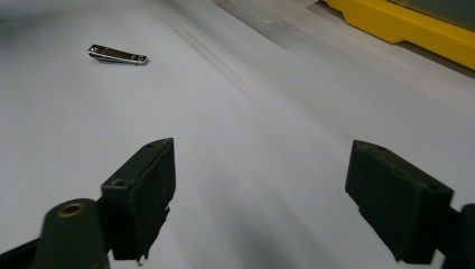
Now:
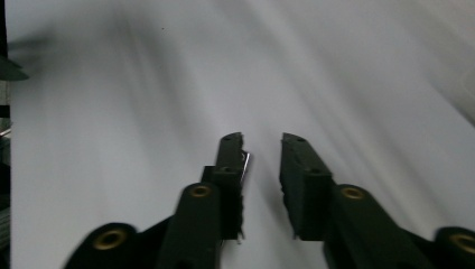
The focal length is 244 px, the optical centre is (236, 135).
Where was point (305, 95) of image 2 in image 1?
[155, 11]
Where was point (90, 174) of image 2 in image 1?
[24, 59]
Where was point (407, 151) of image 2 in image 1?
[197, 19]
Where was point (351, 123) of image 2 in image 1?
[174, 16]
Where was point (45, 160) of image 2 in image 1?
out of view
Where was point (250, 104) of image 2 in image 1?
[127, 18]
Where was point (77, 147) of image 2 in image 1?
[15, 51]
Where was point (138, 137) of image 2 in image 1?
[59, 40]
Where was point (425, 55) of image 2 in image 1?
out of view
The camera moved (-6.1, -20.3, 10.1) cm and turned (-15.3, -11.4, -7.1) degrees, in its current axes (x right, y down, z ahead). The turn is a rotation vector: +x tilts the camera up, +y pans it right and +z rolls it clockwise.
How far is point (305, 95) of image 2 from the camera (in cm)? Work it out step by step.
Same point in image 1: (155, 11)
Lens distortion: small
With the camera's turn undone = (155, 11) rotated by (15.3, 11.4, 7.1) degrees = (218, -86)
Disparity in y = -86 - 95 = -181 px
Pixels from centre = -86 - 135 = -221 px
Depth = (focal length × move down - pixels from centre × move ahead) / disparity = (244 × (-20.3) - (-221) × 10.1) / (-181) = (-4953.2 - (-2232.1)) / (-181) = -2721.1 / (-181) = 15.0 cm
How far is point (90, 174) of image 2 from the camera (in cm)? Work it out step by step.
Same point in image 1: (24, 59)
Lens distortion: small
With the camera's turn undone = (24, 59) rotated by (15.3, 11.4, 7.1) degrees = (91, -27)
Disparity in y = -27 - 174 = -201 px
Pixels from centre = -27 - 135 = -162 px
Depth = (focal length × move down - pixels from centre × move ahead) / disparity = (244 × (-20.3) - (-162) × 10.1) / (-201) = (-4953.2 - (-1636.2)) / (-201) = -3317 / (-201) = 16.5 cm
